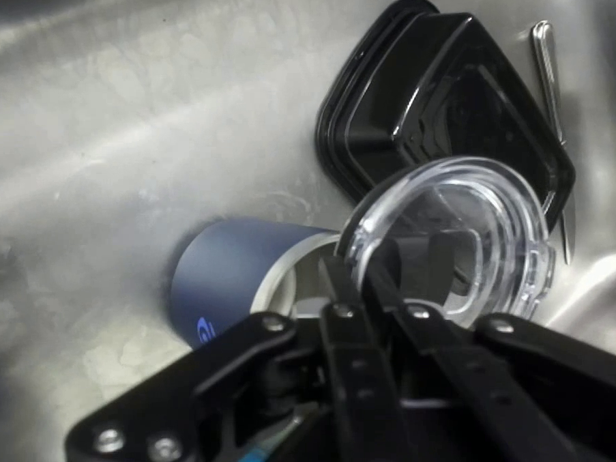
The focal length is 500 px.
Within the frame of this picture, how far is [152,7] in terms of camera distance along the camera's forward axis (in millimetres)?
259

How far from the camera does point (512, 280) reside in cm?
20.3

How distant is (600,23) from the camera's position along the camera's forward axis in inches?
17.29

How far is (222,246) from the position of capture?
258 millimetres

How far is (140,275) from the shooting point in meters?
0.273

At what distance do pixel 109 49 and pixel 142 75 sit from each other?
0.021 m

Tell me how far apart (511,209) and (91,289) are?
20.6 cm

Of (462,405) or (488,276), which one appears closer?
(462,405)

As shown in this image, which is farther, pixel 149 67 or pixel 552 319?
pixel 552 319

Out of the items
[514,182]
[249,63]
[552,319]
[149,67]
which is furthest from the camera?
[552,319]

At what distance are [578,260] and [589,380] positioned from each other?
47.1 cm

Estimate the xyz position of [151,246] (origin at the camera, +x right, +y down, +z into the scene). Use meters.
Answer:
(-0.088, 0.009, 0.275)

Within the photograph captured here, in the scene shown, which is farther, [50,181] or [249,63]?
[249,63]

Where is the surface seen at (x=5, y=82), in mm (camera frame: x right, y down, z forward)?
(-142, -70, 224)

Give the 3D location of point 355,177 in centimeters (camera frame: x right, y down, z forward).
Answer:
(3.1, -3.6, 34.5)

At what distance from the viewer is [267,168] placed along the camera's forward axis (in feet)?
1.028

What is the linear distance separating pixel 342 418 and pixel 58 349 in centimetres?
22.1

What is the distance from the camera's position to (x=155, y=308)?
0.922 feet

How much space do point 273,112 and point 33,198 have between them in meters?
0.147

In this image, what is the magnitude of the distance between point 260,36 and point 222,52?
0.090 feet

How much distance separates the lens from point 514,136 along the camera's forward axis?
36.9cm

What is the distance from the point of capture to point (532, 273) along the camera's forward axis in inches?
7.96

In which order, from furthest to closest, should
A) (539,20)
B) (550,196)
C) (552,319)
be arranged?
(552,319) → (539,20) → (550,196)
